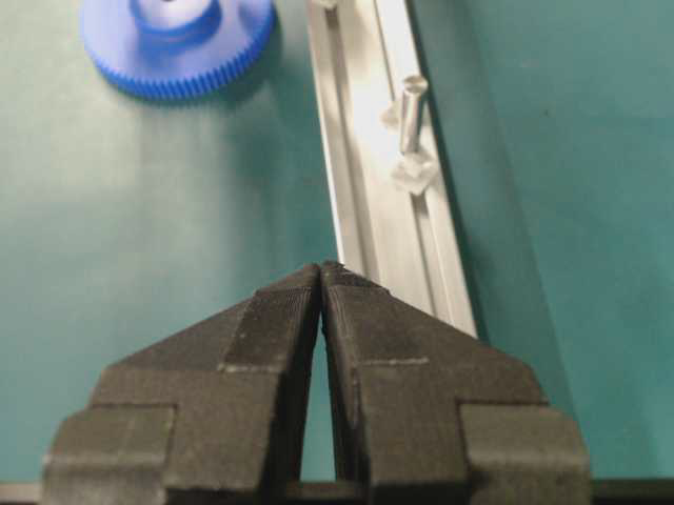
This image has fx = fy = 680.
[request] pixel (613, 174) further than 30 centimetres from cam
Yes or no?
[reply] Yes
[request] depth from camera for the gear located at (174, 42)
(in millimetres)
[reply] I'd estimate 415 millimetres.
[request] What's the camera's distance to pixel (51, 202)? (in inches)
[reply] It's about 15.5 inches away.
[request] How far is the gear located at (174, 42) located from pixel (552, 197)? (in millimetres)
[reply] Somewhere around 241 millimetres.
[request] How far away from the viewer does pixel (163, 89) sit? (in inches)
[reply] 16.2 inches from the camera.
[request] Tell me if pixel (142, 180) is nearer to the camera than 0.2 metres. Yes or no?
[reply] No
